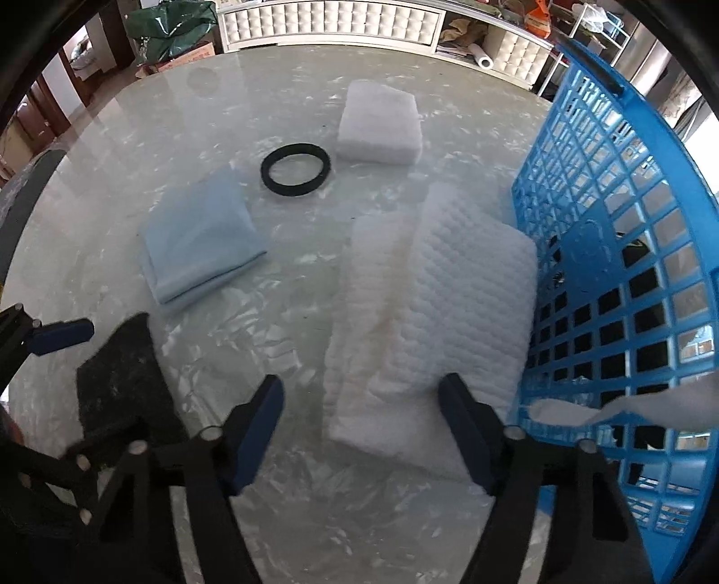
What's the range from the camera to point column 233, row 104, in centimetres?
18.7 cm
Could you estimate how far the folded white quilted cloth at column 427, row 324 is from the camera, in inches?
3.5 in
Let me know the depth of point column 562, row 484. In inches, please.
2.0 in
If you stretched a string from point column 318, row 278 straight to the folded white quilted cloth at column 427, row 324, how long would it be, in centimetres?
6.9 cm
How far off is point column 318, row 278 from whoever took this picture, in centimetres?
14.0 cm
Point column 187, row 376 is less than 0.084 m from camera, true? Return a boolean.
False
